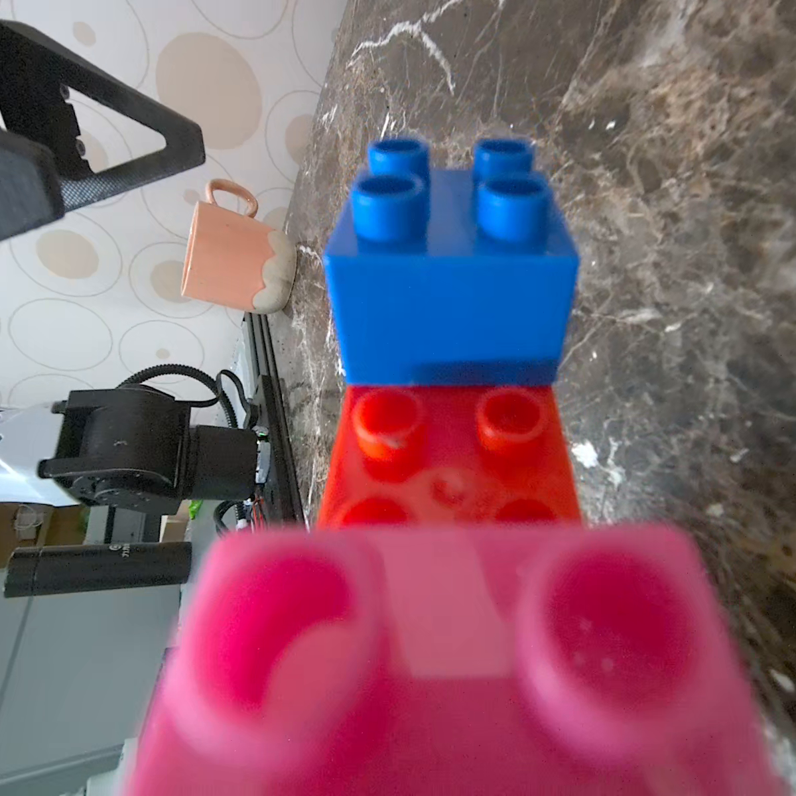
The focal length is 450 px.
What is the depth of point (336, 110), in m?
0.418
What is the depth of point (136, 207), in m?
0.534
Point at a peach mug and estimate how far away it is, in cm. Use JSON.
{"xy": [229, 255], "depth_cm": 42.1}
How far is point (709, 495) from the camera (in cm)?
11.2
